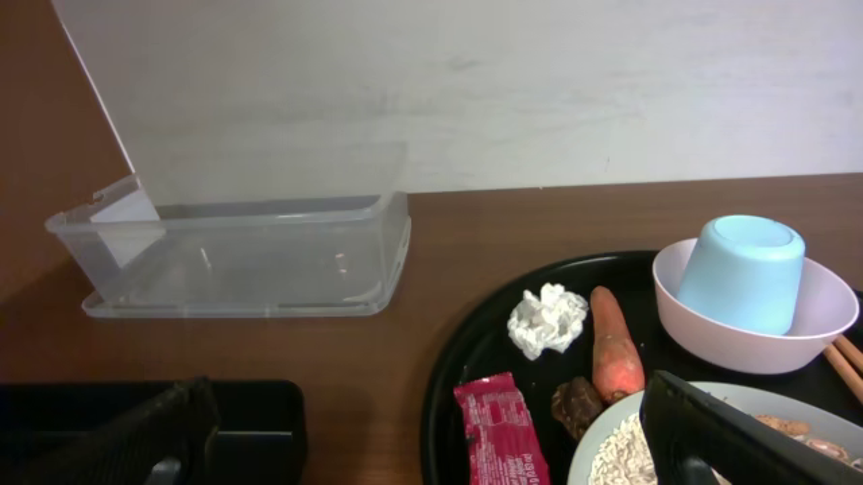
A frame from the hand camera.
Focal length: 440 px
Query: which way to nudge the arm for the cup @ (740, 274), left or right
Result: right
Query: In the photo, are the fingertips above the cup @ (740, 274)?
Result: no
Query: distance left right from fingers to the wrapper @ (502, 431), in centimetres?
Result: right by 4.1 cm
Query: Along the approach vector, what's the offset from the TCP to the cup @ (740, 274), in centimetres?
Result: 17.6 cm
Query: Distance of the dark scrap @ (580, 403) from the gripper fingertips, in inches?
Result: 8.3 in
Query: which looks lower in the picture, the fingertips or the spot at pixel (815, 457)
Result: the spot at pixel (815, 457)
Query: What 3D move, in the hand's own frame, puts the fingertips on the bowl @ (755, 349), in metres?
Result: right by 0.208 m, down by 0.112 m, forward by 0.150 m
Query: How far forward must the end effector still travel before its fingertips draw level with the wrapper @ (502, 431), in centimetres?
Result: 11.2 cm
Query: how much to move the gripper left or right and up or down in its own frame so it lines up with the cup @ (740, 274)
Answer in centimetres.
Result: right by 20.1 cm, down by 7.1 cm
